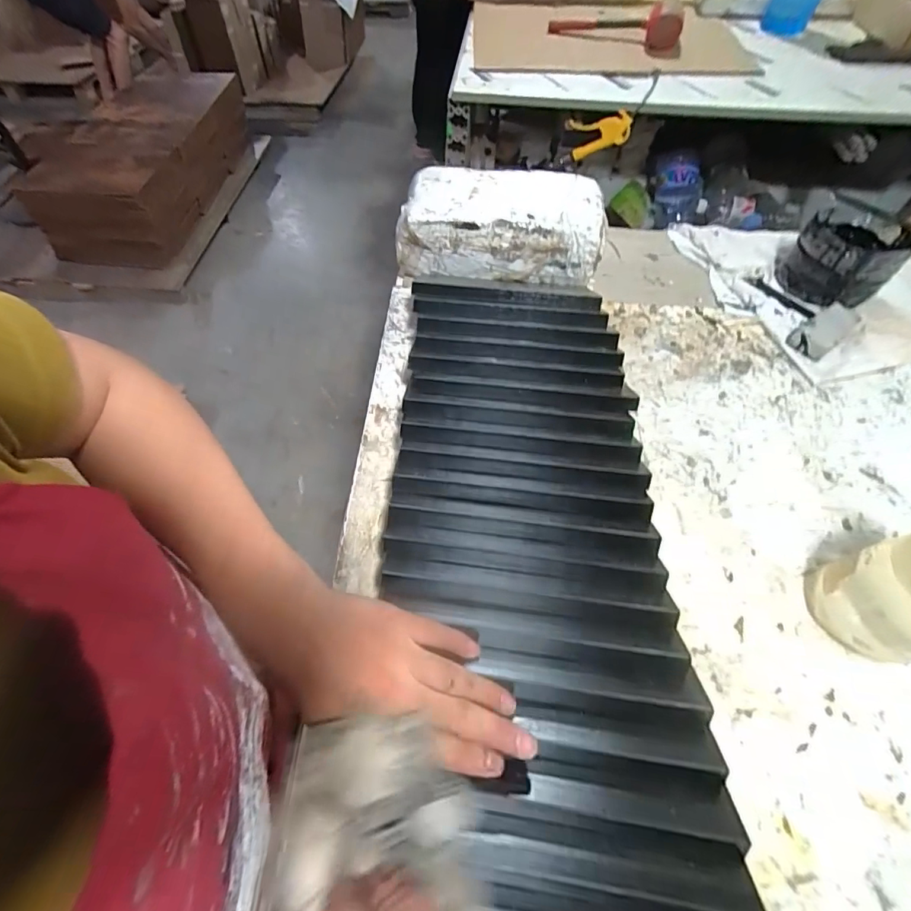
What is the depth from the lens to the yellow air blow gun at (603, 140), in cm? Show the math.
Edge pixels: (565, 130), (633, 119)
True size parallel to the image plane: about 15.0 cm
Size in the image = sqrt((633 - 565)^2 + (130 - 119)^2) = 69 px
Focal length: about 470 px
Depth = focal length * true size / size in the image = 470 * 15.0 / 69 = 102.2 cm
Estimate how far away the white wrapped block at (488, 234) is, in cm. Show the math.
Edge pixels: (397, 218), (606, 230)
True size parallel to the image plane: about 26.2 cm
Size in the image = sqrt((606 - 397)^2 + (230 - 218)^2) = 209 px
Depth = focal length * true size / size in the image = 470 * 26.2 / 209 = 58.9 cm
